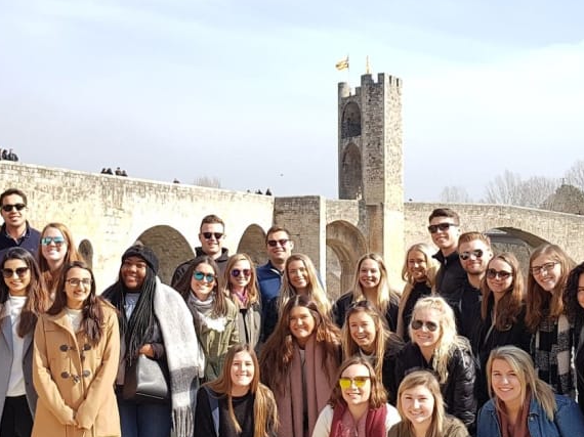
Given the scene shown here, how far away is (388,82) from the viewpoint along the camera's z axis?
41.2 m

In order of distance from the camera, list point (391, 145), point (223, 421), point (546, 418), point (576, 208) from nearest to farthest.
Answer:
1. point (546, 418)
2. point (223, 421)
3. point (391, 145)
4. point (576, 208)

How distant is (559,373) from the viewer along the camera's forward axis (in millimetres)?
4454

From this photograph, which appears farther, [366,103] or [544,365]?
[366,103]

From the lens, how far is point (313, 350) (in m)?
5.00

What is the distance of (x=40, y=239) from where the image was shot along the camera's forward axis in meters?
4.99

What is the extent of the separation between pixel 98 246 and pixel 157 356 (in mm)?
18112

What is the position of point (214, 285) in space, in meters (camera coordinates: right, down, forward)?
(-0.45, 0.38, 5.42)

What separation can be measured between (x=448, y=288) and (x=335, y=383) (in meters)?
0.95

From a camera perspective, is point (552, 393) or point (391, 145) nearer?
point (552, 393)

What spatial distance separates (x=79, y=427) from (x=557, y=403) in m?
2.19

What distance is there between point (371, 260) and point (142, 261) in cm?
122

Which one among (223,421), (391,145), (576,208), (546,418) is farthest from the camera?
(576,208)

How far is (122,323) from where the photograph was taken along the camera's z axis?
4.92 m

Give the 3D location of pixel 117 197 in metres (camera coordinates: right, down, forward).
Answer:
(-4.31, -0.52, 23.23)

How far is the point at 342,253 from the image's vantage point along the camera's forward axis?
40.7 meters

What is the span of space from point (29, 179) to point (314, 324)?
1644cm

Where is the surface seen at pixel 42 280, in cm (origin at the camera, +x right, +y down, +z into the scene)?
(-125, 31, 469)

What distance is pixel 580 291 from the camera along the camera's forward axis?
4309 millimetres

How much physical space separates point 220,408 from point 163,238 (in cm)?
2185

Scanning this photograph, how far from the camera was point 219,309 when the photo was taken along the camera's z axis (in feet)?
17.6

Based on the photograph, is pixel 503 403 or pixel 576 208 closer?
pixel 503 403

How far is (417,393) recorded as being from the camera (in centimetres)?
419
